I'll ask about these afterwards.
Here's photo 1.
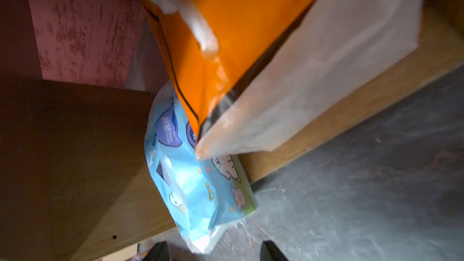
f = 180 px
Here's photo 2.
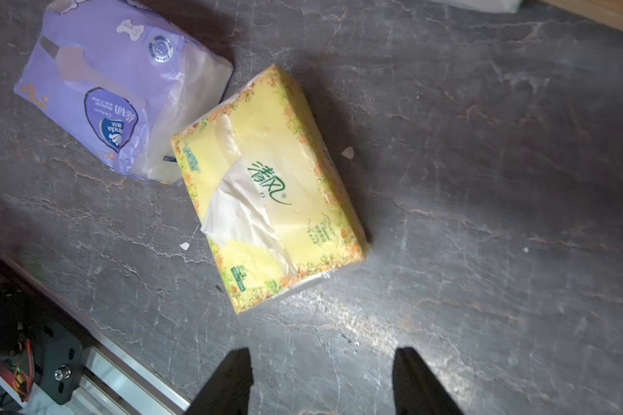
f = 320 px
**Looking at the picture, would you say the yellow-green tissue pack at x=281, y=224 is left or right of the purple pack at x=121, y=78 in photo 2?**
right

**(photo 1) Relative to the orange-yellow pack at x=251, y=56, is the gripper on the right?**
No

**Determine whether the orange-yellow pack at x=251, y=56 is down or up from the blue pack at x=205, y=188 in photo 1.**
up

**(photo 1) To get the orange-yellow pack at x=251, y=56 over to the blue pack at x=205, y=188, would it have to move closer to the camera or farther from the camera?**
farther

